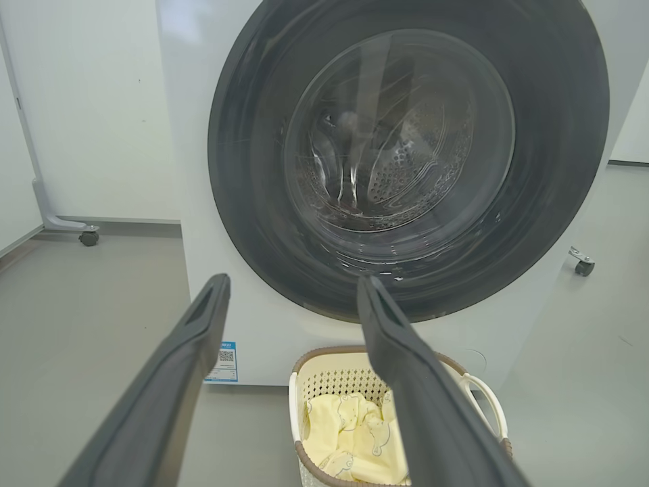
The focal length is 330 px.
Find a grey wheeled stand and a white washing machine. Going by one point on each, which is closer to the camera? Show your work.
Grey wheeled stand: pixel (586, 262), depth ≈ 108.2 cm
White washing machine: pixel (397, 126), depth ≈ 45.6 cm
Comparison: 45.6 < 108.2
Closer to the camera: white washing machine
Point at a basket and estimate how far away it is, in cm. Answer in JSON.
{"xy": [334, 370], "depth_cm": 57.6}
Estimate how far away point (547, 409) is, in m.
0.63
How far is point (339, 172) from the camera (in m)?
0.49
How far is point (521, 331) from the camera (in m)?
0.56
